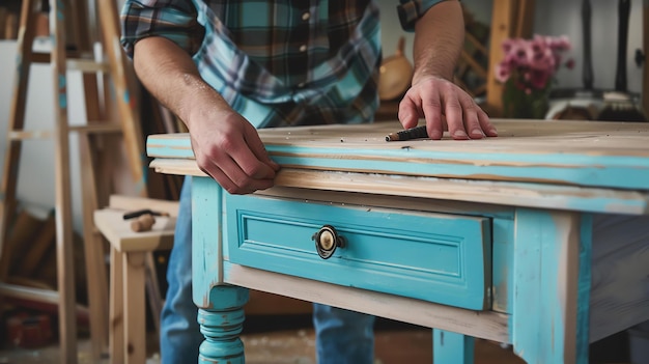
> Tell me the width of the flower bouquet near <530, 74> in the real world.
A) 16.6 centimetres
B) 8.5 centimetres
A
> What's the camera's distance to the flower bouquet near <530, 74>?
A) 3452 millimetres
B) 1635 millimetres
A
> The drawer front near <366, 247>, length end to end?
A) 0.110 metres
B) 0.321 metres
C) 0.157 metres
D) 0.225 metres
B
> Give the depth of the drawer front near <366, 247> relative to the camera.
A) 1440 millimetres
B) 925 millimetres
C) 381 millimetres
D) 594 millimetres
A
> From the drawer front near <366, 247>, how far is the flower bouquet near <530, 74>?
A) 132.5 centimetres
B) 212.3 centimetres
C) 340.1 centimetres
B
